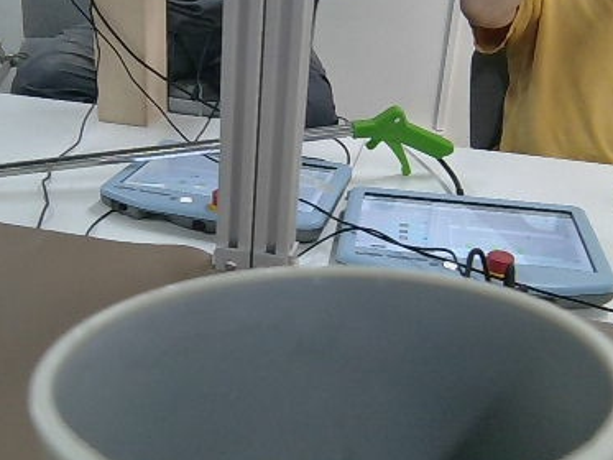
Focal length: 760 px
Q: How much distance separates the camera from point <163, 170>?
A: 103 cm
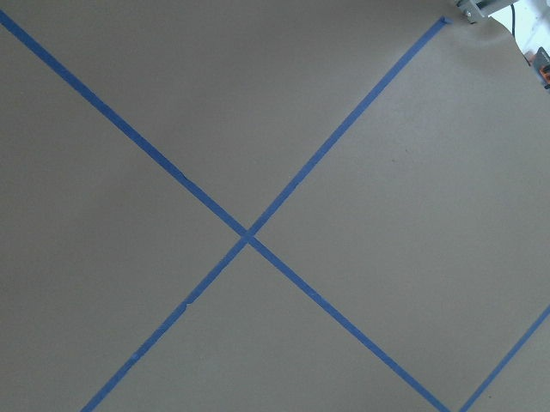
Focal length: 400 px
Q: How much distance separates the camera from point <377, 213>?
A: 49 cm
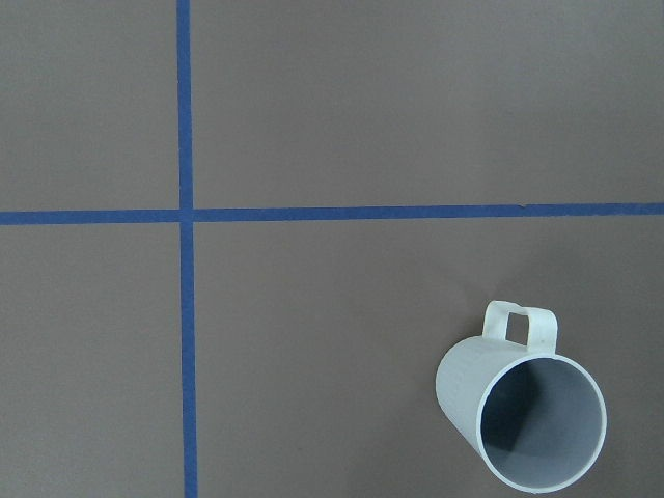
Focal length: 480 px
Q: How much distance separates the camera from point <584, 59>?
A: 40 cm
